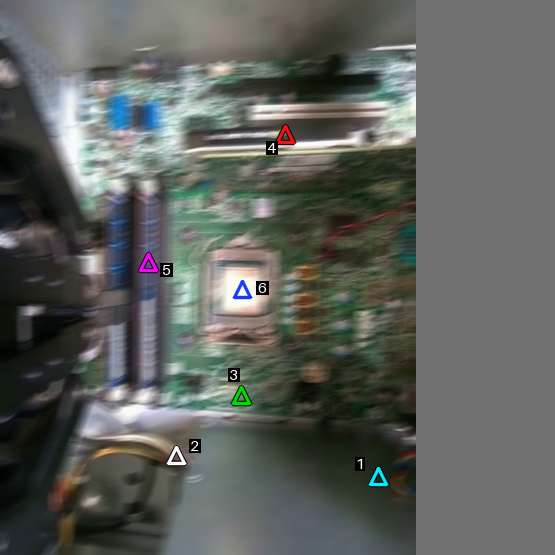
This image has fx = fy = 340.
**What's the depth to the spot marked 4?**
The camera sees the spot marked 4 at a depth of 16.5 cm.

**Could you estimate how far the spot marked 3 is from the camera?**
The spot marked 3 lies at roughly 24.3 cm from the camera.

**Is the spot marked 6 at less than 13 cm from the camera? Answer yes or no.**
no

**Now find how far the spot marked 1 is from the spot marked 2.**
The distance from the spot marked 2 to the spot marked 1 is 12.8 cm.

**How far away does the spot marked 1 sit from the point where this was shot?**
The depth of the spot marked 1 is 18.6 cm.

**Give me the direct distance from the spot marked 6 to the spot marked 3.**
The straight-line distance between the spot marked 6 and the spot marked 3 is 7.7 cm.

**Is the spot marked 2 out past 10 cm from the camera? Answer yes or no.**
yes

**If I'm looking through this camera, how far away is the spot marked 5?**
From where the picture was taken, the spot marked 5 is about 22.7 cm away.

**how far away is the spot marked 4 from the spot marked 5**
From the spot marked 5 to the spot marked 4 it is 11.5 cm.

